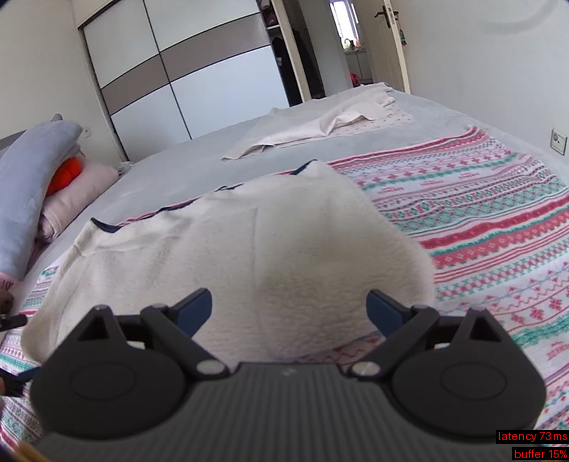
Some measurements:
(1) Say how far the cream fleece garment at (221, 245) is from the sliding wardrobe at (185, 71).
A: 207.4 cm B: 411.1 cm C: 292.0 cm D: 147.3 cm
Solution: A
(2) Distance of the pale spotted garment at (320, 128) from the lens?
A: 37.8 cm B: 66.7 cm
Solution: B
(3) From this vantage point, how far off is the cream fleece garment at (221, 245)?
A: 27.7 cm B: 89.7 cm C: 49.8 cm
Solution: A
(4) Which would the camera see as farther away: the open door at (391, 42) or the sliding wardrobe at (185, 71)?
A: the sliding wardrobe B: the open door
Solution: A
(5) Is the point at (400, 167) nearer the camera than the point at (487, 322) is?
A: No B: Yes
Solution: A
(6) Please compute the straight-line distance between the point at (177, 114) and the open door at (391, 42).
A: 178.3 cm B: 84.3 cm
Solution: A
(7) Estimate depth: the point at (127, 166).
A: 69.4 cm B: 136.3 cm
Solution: B
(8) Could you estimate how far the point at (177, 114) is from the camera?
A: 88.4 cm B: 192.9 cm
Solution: B
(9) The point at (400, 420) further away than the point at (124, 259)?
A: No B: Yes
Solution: A
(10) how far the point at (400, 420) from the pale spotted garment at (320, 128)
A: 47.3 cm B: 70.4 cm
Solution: B
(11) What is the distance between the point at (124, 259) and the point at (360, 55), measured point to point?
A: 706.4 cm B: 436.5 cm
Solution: B
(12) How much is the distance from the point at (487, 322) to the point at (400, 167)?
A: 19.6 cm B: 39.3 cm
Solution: B
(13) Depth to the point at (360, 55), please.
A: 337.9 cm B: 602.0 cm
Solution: A
